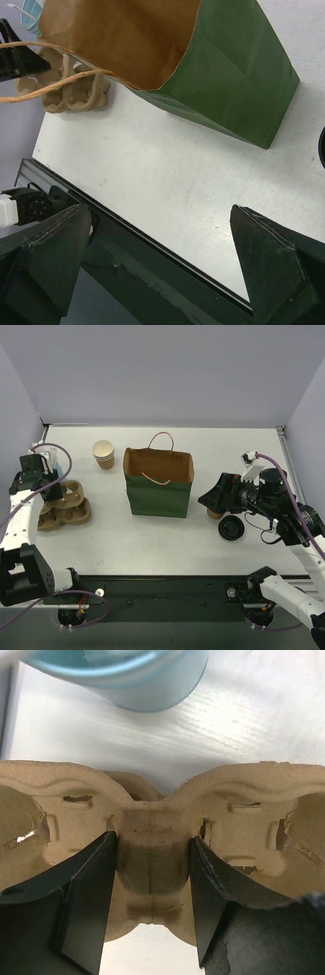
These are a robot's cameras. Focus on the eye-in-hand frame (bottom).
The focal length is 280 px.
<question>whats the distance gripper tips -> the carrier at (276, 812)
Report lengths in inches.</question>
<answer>3.0 inches.</answer>
